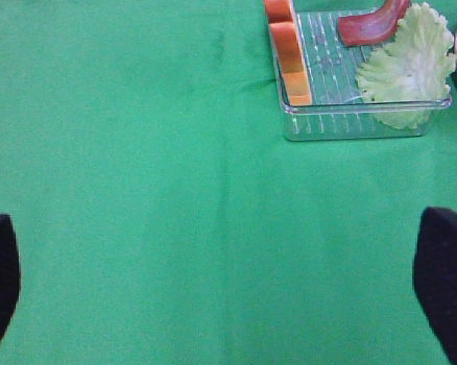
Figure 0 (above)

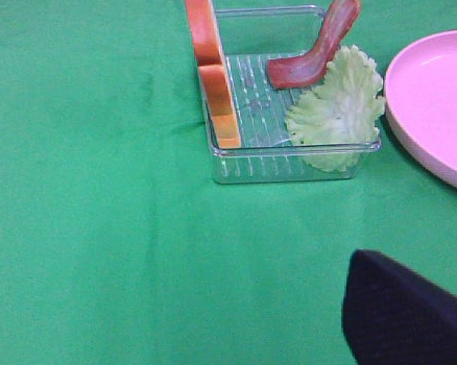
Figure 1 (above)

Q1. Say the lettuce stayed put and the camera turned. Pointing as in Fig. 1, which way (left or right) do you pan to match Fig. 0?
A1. left

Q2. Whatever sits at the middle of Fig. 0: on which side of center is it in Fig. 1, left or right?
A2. left

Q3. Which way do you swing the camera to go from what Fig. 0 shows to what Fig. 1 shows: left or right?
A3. right

